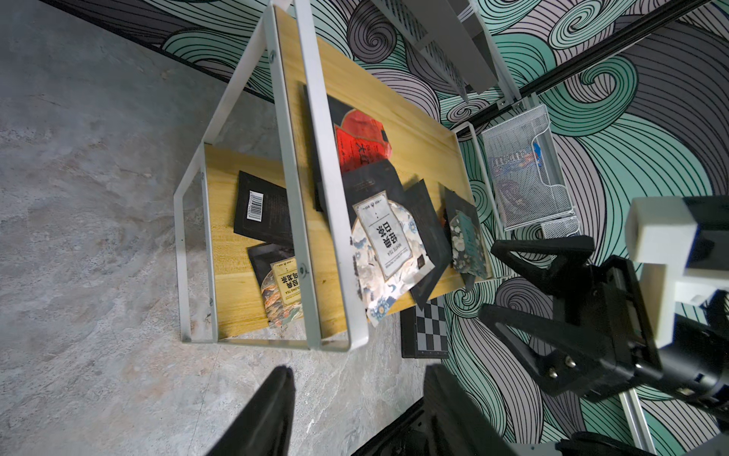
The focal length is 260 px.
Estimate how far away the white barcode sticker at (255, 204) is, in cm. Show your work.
Actual span ≈ 3.3 cm
Edges: (253, 220), (257, 192)
Span in pixels = √((257 − 253)² + (220 − 192)²) = 28 px
Distance = focal length × actual span ÷ span in pixels = 260 × 3.3 ÷ 28 = 30.6 cm
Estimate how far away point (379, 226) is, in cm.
17.1
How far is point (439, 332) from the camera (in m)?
0.763
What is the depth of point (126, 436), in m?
0.298
